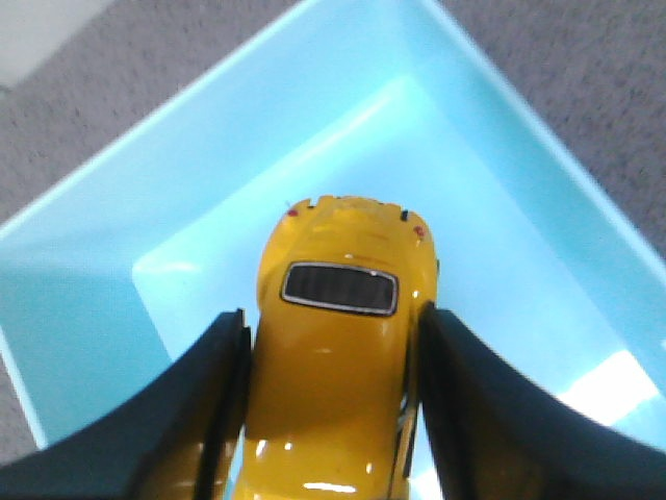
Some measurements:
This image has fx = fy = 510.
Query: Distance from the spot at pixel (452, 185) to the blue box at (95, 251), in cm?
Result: 20.0
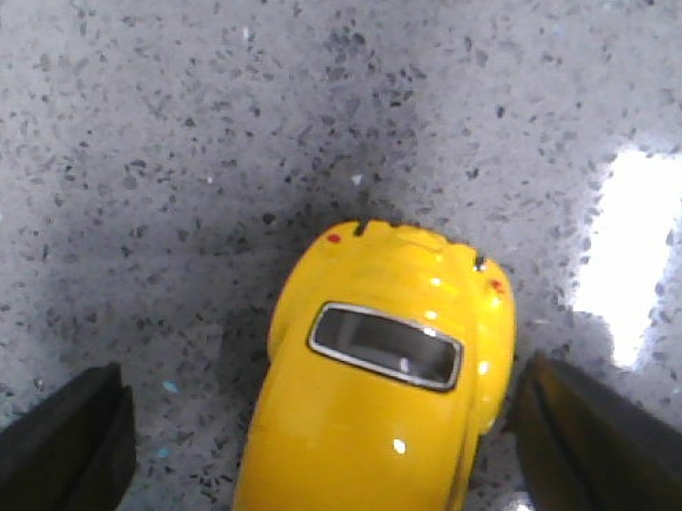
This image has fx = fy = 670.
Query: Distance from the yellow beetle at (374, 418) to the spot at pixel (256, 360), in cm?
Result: 4.8
